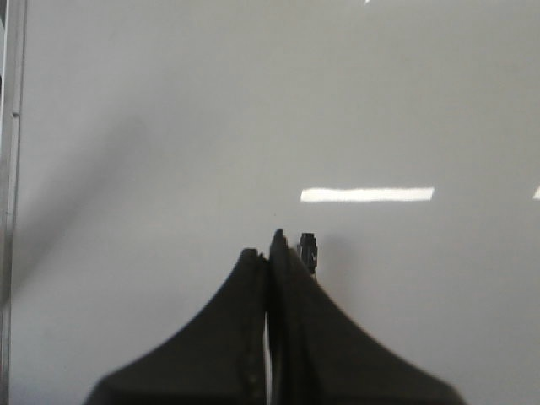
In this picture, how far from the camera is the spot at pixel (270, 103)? 44.8 centimeters.
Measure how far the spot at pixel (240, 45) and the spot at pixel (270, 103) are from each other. 7.2 centimeters.
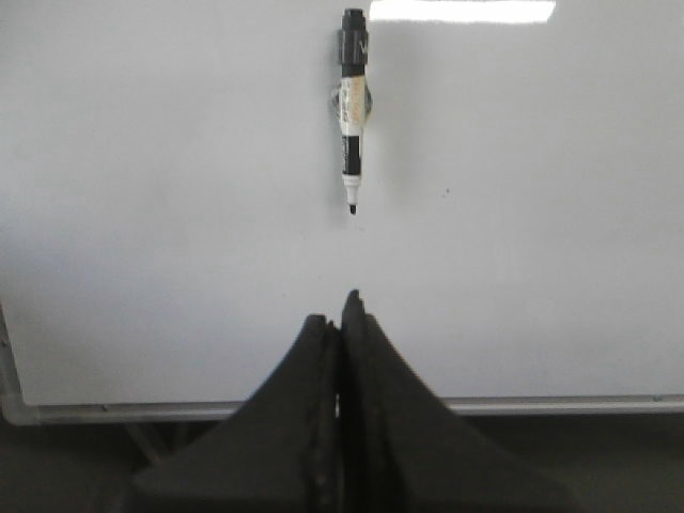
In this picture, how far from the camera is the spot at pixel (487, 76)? 38.1 centimeters.
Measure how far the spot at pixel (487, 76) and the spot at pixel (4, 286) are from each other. 40.9 centimeters.
